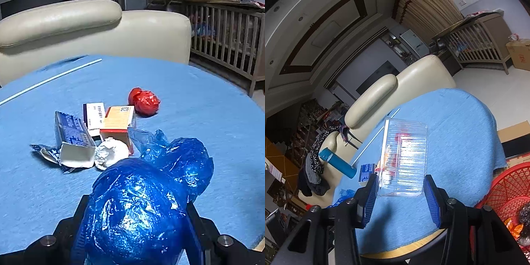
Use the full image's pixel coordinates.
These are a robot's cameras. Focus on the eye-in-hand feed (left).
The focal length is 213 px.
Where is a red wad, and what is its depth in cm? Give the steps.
Pixel: (144, 102)
Edges: (128, 98), (159, 107)
Size in the image = sqrt((159 - 128)^2 + (107 - 98)^2) = 32 px
Real size: about 6.7 cm
Distance from the camera = focal length * real size / size in the image = 213 * 6.7 / 32 = 44.6 cm
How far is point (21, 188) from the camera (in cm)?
29.4
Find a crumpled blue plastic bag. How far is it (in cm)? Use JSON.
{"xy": [134, 220], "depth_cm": 8.9}
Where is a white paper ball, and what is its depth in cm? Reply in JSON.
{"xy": [110, 153], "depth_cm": 30.5}
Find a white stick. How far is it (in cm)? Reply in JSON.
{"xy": [36, 85], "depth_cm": 61.6}
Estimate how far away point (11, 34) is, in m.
0.609
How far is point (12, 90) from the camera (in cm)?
60.4
